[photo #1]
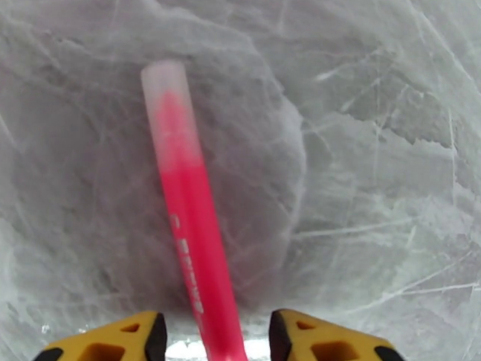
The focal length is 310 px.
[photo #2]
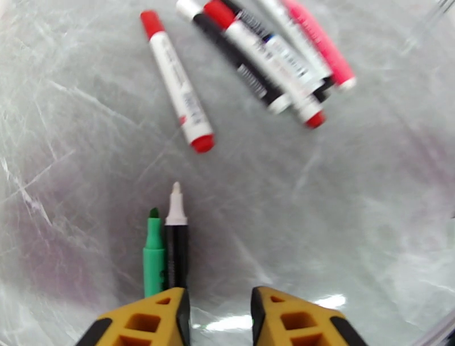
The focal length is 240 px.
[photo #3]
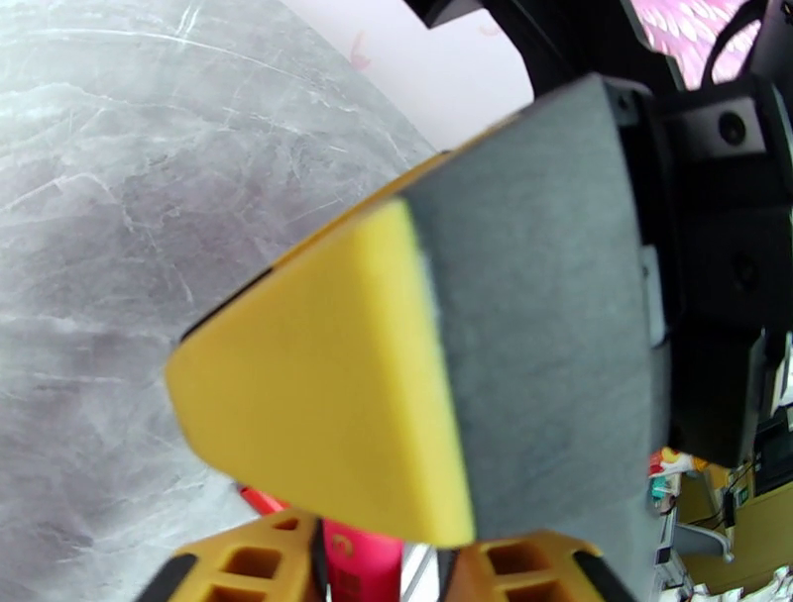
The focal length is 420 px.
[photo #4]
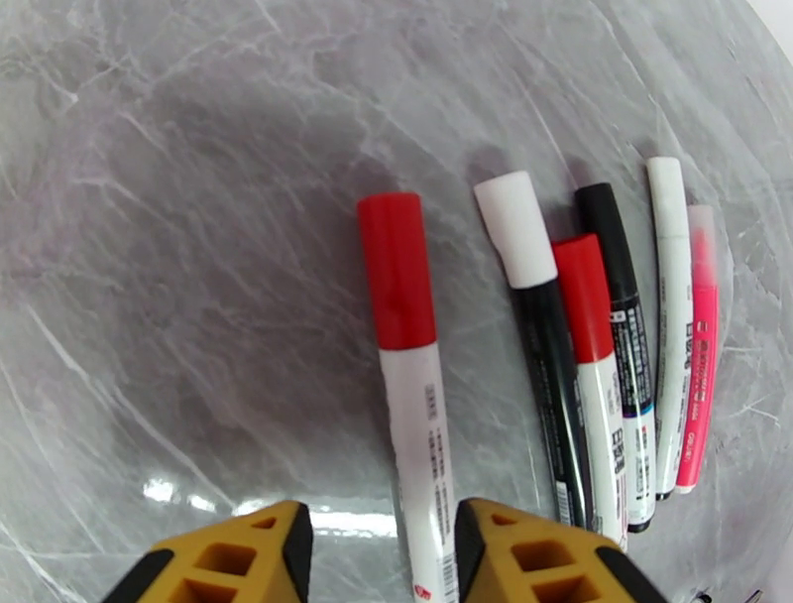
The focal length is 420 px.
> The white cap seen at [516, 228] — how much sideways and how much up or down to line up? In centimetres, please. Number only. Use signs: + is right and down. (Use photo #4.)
+3.3, -5.5
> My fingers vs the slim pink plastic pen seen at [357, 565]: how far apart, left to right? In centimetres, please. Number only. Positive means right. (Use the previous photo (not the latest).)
-0.8
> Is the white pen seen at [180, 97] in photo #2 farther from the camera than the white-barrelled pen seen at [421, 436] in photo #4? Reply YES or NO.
YES
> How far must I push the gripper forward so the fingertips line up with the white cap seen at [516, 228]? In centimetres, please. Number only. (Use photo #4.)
4.9
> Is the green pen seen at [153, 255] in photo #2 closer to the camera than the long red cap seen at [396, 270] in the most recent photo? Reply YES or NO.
NO
